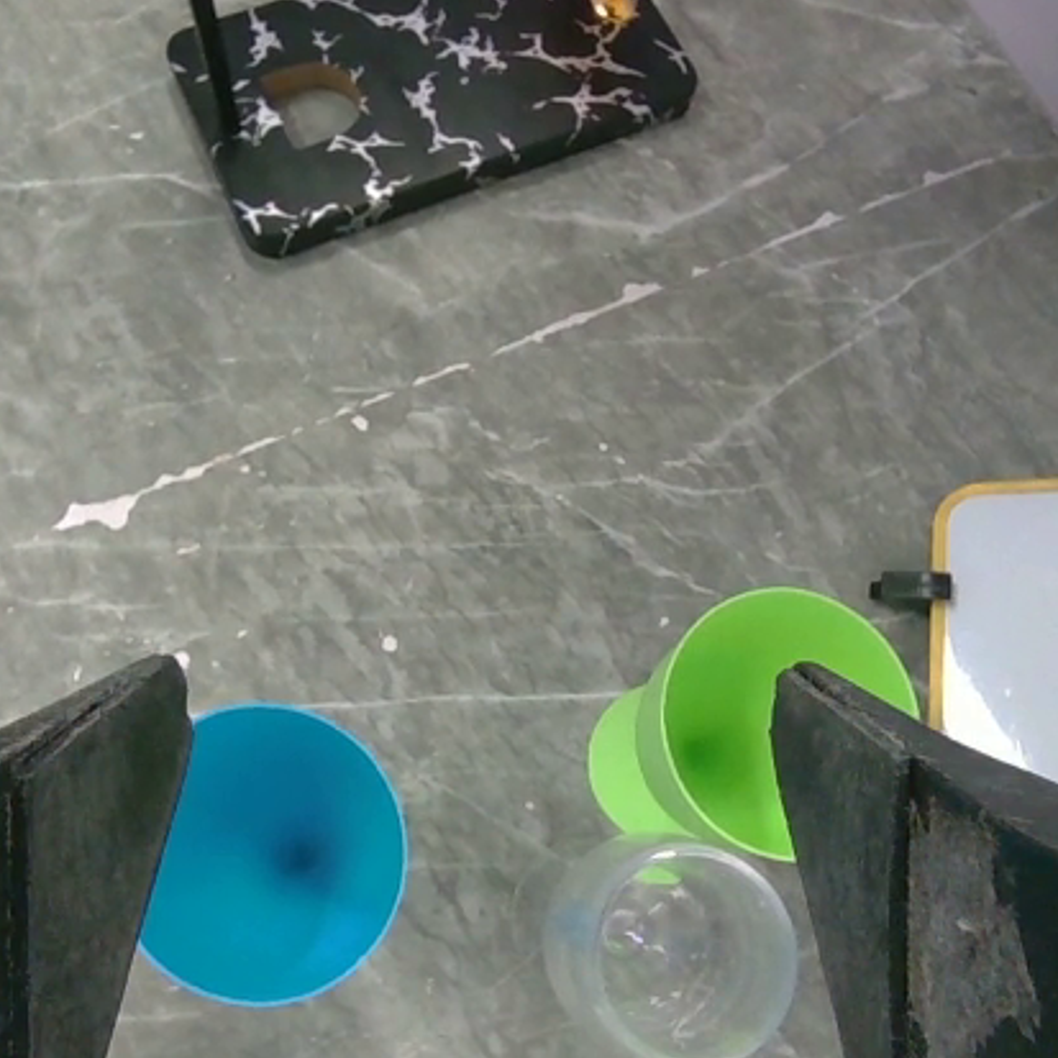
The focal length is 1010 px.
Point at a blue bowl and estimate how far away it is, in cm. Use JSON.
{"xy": [275, 900], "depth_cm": 38.6}
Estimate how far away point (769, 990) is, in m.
0.28
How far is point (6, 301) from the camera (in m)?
0.50
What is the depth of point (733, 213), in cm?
55.3
